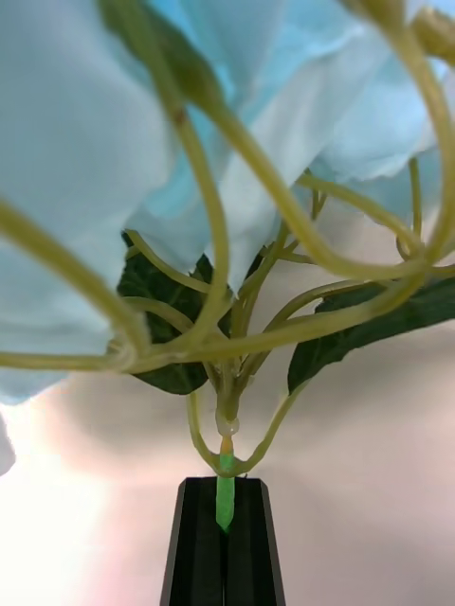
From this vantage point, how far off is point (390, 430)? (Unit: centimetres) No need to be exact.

15 centimetres.

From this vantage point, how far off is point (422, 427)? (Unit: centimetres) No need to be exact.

15 centimetres.

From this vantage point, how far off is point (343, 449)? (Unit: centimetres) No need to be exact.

15 centimetres.

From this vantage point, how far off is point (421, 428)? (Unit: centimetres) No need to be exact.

15 centimetres.

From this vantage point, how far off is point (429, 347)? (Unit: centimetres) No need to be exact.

15 centimetres.

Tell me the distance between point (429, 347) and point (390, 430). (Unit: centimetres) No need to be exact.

4 centimetres.

